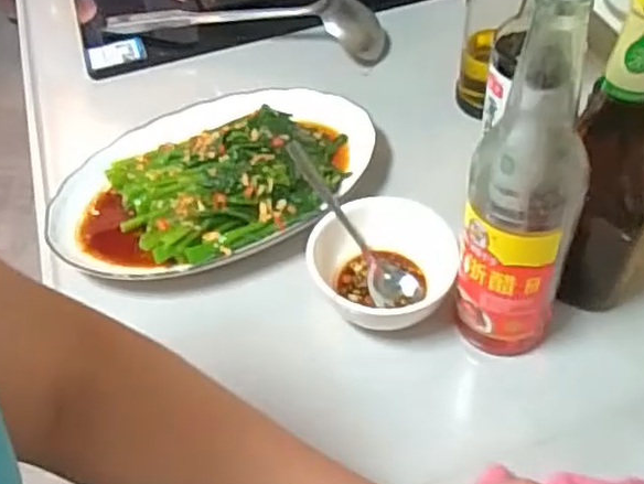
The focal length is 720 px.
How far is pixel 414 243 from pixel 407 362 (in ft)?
0.328

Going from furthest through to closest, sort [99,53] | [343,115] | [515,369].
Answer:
[99,53], [343,115], [515,369]

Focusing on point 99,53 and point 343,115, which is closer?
point 343,115

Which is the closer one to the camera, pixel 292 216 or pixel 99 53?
pixel 292 216

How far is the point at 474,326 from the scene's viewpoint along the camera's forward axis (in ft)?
1.711

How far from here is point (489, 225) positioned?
445mm

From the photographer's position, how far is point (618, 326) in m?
0.542

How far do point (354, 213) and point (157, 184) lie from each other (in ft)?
0.585

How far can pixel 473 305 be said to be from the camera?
20.14 inches

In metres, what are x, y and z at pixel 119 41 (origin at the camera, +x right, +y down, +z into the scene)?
(-0.233, -0.231, 0.820)

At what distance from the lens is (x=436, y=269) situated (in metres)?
0.592

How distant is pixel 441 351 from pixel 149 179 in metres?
0.293

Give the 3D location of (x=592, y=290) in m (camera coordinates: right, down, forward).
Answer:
(0.202, 0.036, 0.543)

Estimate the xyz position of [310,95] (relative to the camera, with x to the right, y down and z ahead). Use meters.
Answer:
(-0.011, -0.144, 0.706)

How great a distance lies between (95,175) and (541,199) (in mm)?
413

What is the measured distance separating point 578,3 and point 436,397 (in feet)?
0.957

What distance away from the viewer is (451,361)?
1.750 feet

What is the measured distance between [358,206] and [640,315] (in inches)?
8.98

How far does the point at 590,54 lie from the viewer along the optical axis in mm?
627

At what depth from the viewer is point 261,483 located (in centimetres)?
36.7

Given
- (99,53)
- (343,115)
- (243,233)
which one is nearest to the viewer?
(243,233)

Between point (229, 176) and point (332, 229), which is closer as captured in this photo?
point (332, 229)

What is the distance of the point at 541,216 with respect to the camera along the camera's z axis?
1.383 feet
